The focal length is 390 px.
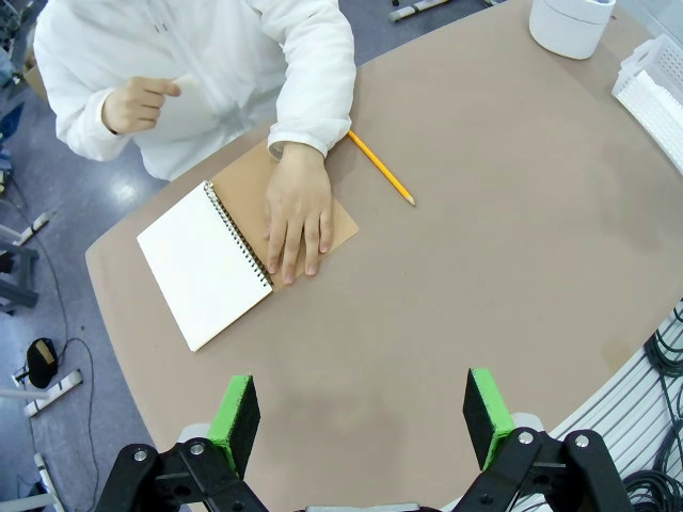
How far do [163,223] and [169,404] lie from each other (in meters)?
0.268

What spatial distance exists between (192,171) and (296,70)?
22.4 centimetres

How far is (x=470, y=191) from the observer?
494mm

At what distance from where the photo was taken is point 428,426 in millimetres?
425

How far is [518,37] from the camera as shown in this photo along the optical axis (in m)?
0.555

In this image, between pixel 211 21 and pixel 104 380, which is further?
pixel 104 380

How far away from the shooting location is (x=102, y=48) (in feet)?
1.380

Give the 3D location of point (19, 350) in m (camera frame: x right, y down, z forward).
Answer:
(-1.683, 0.463, 1.473)

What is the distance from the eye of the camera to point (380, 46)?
5.495ft

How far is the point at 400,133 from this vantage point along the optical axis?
1.744 feet

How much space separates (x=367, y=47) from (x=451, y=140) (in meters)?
1.454

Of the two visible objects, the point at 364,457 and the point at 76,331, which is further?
the point at 76,331

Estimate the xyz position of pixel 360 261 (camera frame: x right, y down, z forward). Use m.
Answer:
(0.023, 0.000, 0.490)

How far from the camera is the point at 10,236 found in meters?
1.586

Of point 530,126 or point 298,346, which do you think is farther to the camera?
point 530,126

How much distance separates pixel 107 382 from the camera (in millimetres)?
1376

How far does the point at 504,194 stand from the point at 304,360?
0.340 m

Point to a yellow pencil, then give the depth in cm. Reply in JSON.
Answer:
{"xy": [381, 166], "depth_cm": 51.5}

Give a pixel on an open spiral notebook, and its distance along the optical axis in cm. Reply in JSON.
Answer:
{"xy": [208, 264], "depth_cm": 51.5}
